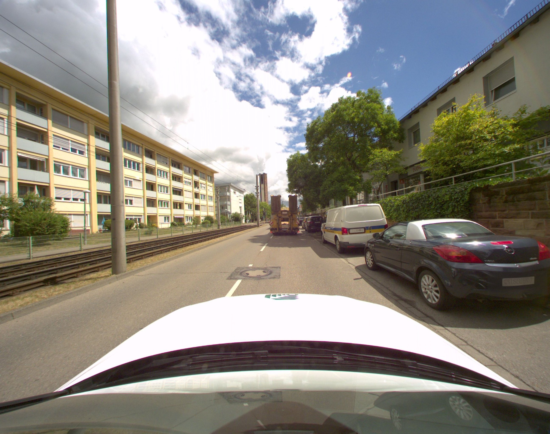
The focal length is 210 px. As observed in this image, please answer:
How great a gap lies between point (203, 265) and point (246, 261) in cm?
143

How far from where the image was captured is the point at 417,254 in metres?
3.62

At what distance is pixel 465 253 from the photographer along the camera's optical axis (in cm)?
300

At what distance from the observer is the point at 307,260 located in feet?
24.0

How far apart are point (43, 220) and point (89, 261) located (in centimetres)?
961

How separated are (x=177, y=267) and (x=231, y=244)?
20.1 feet

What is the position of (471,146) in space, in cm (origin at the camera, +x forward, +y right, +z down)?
(587, 549, -196)

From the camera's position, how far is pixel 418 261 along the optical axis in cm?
356

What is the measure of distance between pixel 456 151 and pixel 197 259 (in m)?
9.35

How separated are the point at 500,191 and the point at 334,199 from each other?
7801 millimetres

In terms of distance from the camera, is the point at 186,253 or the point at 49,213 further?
the point at 49,213

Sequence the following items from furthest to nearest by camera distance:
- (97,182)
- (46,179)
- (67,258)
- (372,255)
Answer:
(97,182) > (46,179) > (67,258) > (372,255)

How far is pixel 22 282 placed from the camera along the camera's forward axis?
6.34m

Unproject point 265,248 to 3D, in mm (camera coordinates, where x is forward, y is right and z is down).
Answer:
(10613, -674, 1653)

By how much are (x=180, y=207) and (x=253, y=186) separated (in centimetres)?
2110

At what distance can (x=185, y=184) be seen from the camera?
45.1 m

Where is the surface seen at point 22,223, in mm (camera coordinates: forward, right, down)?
(15509, -19352, 535)

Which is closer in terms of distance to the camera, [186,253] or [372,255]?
[372,255]

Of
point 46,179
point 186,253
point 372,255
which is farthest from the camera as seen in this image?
point 46,179

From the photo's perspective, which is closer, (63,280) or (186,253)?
(63,280)

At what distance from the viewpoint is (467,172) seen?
5.54 meters

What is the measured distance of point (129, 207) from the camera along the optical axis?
1145 inches

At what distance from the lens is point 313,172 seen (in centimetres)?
1387
